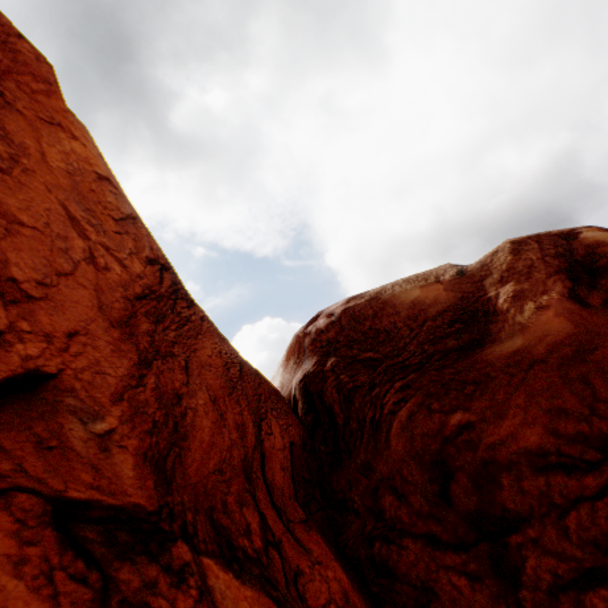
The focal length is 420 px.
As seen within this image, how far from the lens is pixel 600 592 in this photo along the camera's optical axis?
265 inches

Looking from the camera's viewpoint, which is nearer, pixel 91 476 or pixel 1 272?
pixel 91 476

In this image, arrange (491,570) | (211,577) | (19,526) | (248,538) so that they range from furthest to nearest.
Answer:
(491,570), (248,538), (211,577), (19,526)

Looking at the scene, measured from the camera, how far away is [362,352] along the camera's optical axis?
41.9ft

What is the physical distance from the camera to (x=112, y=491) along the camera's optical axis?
4.57 m

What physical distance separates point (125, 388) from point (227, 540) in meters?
2.66

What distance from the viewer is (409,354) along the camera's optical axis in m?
11.9

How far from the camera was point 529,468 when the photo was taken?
26.4 ft

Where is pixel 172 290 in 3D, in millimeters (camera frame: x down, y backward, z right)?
(-235, -9466, -2878)

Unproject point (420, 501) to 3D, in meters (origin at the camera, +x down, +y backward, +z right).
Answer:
(4.51, -9.08, 2.64)

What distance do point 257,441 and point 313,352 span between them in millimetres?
5413

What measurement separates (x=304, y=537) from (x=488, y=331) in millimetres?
6815

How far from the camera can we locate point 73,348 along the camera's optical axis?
6118mm

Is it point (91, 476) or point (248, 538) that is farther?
point (248, 538)

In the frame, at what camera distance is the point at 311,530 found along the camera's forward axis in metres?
8.51

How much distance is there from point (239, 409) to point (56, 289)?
13.2ft

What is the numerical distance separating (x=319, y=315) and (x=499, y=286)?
19.4ft

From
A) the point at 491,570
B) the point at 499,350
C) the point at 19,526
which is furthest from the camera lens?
the point at 499,350

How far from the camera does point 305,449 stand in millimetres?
11181

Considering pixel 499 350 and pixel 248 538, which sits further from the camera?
pixel 499 350

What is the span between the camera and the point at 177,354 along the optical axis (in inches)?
329

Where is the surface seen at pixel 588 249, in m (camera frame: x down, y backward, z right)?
(-1.34, -10.75, 7.35)

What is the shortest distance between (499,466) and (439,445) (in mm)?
1348
